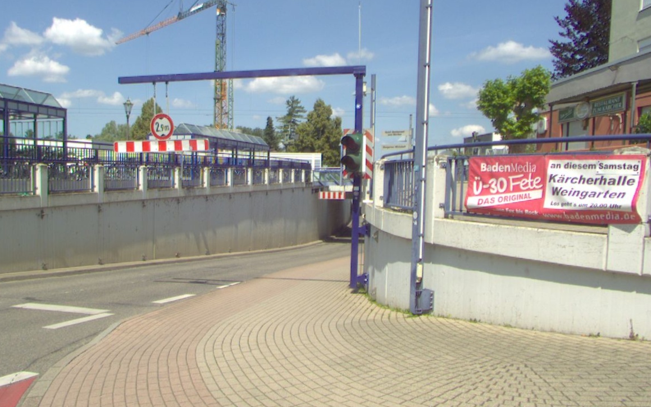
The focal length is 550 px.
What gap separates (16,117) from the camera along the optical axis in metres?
19.6

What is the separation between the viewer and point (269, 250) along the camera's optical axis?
3174cm

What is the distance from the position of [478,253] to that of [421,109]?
2.02 metres

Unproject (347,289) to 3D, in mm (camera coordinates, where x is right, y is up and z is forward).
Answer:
(462, -1913, 12947)

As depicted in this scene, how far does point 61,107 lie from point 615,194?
18241 millimetres

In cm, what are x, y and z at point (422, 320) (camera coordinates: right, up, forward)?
(127, -152, 772)

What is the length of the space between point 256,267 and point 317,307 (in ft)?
37.0

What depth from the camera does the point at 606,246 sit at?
6005 millimetres

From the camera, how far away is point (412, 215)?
8457 millimetres

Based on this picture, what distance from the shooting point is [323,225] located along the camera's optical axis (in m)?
46.2

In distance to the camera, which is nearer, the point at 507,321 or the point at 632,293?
the point at 632,293

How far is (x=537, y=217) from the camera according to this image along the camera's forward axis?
6.59 meters

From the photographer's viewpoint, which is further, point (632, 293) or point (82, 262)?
point (82, 262)

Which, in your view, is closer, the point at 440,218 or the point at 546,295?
the point at 546,295

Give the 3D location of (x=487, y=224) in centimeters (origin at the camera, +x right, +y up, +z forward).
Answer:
(196, -26, 722)

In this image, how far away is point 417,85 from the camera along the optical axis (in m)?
7.76

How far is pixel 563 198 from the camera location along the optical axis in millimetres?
6317

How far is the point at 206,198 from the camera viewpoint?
24591 mm

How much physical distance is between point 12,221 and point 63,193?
2127mm

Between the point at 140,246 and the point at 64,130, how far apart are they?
16.1ft

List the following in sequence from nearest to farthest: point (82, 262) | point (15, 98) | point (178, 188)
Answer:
point (82, 262), point (15, 98), point (178, 188)

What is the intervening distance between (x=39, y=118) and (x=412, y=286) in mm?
16639

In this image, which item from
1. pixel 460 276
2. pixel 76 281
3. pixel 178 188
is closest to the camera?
pixel 460 276
